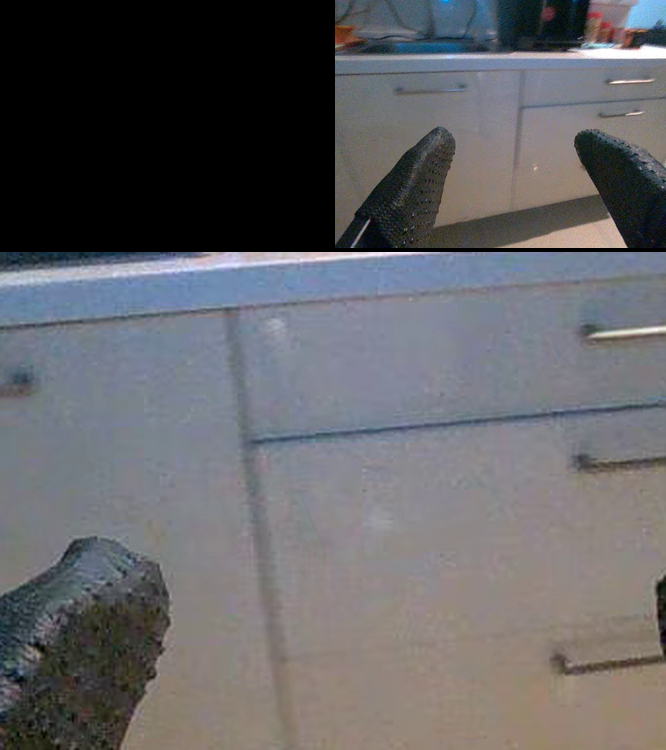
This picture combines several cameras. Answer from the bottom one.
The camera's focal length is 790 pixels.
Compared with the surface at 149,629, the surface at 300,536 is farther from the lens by 26.5 in.
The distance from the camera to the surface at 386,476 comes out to 29.3 in.
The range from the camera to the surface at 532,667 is 34.1 in.
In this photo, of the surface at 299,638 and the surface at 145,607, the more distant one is the surface at 299,638.
